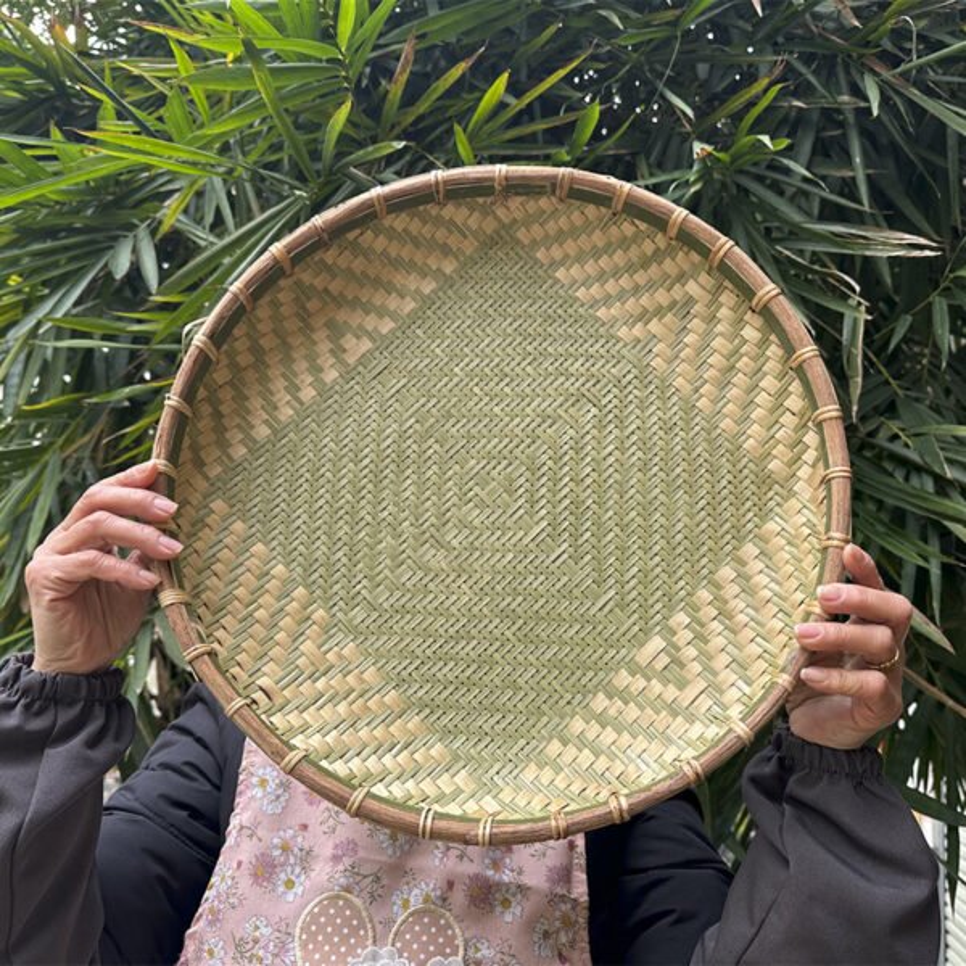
Which is the closer of the two, point (x=145, y=0) or the woven bamboo product at (x=503, y=499)? Use a full sentence. -> Of point (x=145, y=0) and the woven bamboo product at (x=503, y=499), nearest the camera position is the woven bamboo product at (x=503, y=499).
Does the gap between the lens and the floral apron at (x=379, y=889) exceed 2000 millimeters? -> no
Estimate the distance from the camera to the basket rim at (x=443, y=194). Use a full sentence. -> The basket rim at (x=443, y=194) is at a depth of 791 millimeters.
Which object, point (x=786, y=472) or point (x=52, y=61), has more distance to the camera? Use a full sentence. -> Of point (x=786, y=472) and point (x=52, y=61), the more distant from the viewpoint is point (x=52, y=61).
Could you work out the distance between the woven bamboo product at (x=503, y=499) and the basket rim at (x=443, y=194)? Use a full sentence. -> distance from the woven bamboo product at (x=503, y=499) to the basket rim at (x=443, y=194) is roughly 169 millimeters
